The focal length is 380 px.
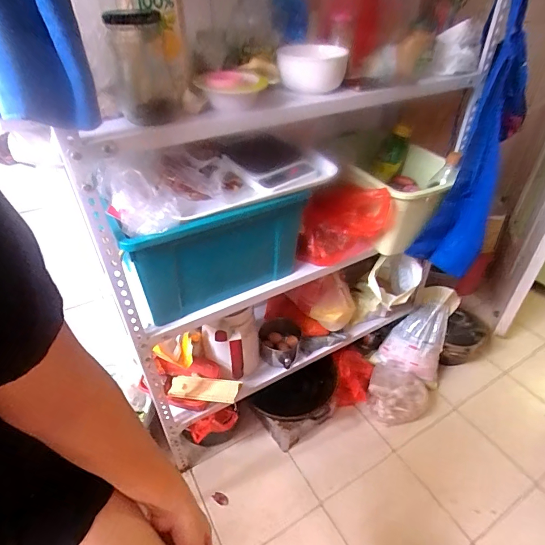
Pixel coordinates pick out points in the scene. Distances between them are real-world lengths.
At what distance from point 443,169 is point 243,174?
1.902 ft

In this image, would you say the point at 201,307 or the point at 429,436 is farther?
the point at 429,436

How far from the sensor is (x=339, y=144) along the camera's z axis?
117.1cm

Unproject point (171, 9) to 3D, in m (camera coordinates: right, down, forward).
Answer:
(-0.163, -0.425, 0.611)

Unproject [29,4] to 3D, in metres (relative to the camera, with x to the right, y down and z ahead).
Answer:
(-0.264, -0.290, 0.409)

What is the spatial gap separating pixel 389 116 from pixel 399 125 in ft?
0.37

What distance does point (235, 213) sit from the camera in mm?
775

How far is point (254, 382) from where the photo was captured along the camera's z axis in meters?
1.16

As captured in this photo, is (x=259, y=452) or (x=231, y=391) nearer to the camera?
(x=231, y=391)

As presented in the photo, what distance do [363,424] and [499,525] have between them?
451mm

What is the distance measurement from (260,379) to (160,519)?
0.71 metres

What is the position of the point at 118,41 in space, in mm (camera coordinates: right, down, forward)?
(-228, -342, 559)

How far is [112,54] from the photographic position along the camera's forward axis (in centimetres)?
57.9

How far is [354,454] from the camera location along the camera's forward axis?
4.083 ft

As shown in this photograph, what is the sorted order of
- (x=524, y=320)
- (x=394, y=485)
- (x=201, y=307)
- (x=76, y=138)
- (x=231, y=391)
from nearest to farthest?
1. (x=76, y=138)
2. (x=201, y=307)
3. (x=231, y=391)
4. (x=394, y=485)
5. (x=524, y=320)

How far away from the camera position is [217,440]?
1.29 m

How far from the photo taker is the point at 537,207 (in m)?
1.41

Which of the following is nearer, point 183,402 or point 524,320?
point 183,402

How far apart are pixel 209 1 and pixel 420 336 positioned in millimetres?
1216

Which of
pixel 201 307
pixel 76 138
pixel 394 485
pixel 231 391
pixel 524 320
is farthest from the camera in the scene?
pixel 524 320

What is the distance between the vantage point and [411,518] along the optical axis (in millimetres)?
1094

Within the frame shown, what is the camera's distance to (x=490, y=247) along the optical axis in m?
1.68

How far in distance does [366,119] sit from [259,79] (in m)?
0.41
